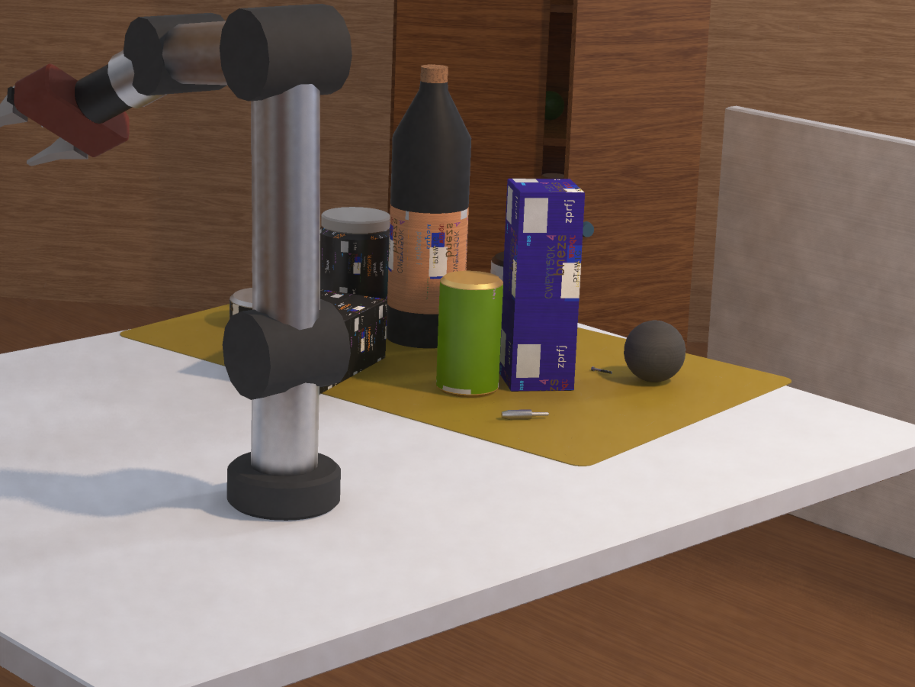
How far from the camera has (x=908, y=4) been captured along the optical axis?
5.057m

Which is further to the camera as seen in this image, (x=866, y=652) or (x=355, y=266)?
(x=866, y=652)

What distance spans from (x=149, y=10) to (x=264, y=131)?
3503 millimetres

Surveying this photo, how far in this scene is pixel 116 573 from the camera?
5.848ft

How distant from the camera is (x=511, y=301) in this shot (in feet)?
7.535

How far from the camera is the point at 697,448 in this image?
215.1 centimetres

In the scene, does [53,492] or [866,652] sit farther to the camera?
[866,652]

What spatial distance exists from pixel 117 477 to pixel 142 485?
0.101 ft

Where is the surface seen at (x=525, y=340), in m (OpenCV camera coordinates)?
(0.072, -0.004, 2.291)

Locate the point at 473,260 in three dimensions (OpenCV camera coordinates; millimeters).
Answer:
(30, -150, 3956)

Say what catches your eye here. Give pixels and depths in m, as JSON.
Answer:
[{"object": "ball", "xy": [654, 351], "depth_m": 2.320}, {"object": "box", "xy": [541, 284], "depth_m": 2.277}]

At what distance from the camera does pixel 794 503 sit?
2.066 metres

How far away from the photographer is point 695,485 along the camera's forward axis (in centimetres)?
204.7

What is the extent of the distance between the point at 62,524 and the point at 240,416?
0.341 meters

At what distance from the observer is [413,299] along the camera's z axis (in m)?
2.437

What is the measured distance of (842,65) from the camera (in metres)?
5.110

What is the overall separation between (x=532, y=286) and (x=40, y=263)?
336.8 cm

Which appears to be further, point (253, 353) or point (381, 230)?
point (381, 230)
